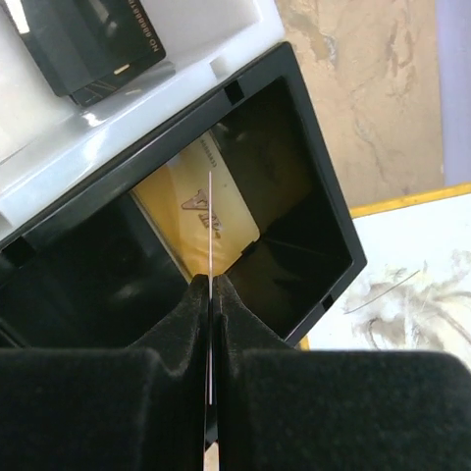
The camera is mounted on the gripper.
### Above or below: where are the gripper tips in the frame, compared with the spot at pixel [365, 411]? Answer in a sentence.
The gripper tips appear above the spot at pixel [365, 411] in the frame.

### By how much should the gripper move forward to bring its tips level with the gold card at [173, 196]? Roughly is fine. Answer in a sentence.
The gripper's remaining advance to be level with the gold card at [173, 196] is 69 millimeters.

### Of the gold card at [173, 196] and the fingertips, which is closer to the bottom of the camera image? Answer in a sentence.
The fingertips are nearer the bottom of the camera image than the gold card at [173, 196].

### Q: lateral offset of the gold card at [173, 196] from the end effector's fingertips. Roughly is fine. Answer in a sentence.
Lining my fingers up with the gold card at [173, 196] takes a sideways move of 21 millimeters to the left.

